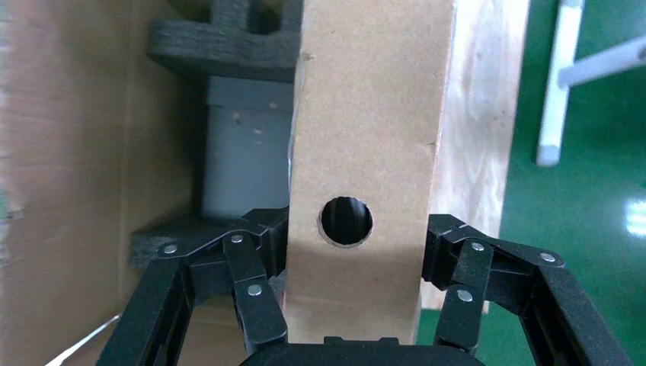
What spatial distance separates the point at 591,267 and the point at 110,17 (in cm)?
106.9

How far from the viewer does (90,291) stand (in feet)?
1.132

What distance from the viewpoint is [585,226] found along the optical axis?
2.625 feet

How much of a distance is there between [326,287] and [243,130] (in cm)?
40.0

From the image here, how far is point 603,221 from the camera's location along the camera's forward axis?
796 millimetres

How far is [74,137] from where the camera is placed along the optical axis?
1.005ft

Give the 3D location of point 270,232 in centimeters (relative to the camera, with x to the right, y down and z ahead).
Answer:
(-1.9, 1.6, 11.7)

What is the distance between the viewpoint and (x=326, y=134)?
11.4 cm

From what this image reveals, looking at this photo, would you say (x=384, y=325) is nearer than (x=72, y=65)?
Yes

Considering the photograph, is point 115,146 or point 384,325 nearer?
point 384,325

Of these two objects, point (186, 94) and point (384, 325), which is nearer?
point (384, 325)

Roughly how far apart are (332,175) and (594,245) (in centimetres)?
96.6

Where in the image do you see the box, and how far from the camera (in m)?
[366,114], 0.112 m

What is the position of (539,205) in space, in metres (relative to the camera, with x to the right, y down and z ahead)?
(0.521, 0.046, 0.800)

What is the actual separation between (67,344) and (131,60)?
0.302 metres

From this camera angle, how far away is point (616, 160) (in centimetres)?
77.2

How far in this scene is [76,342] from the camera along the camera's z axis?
33.4 centimetres

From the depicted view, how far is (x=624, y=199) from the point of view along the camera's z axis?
784 millimetres
